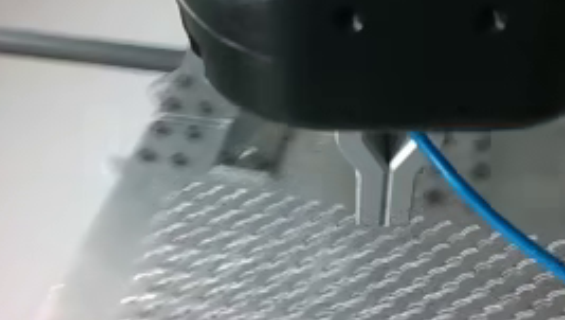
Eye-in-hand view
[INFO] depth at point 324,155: 52.0cm.
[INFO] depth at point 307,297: 44.1cm.
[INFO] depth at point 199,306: 45.2cm.
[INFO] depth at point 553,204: 45.4cm.
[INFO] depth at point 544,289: 41.3cm.
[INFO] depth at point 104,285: 47.7cm.
